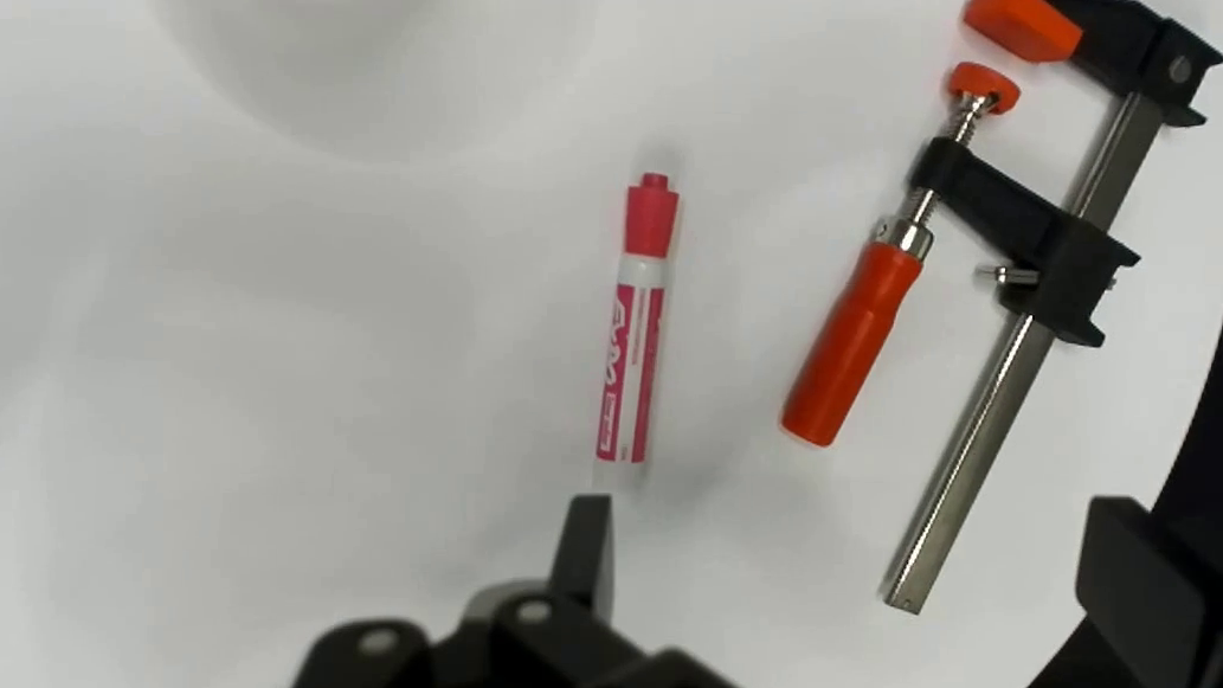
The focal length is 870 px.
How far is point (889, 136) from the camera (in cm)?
33.6
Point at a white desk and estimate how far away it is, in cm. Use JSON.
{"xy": [297, 475], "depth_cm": 30.6}
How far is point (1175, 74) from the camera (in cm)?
34.4
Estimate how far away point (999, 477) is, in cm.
38.9
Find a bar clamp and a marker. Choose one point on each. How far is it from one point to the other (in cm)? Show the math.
Bar clamp: pixel (1059, 272), depth: about 34.9 cm
Marker: pixel (633, 354), depth: about 32.0 cm
Offset in the image plane: about 17.3 cm
Depth offset = 34.9 - 32.0 = 2.9 cm
Distance = sqrt(offset in the image plane^2 + depth offset^2) = sqrt(17.3^2 + 2.9^2) = 17.5 cm
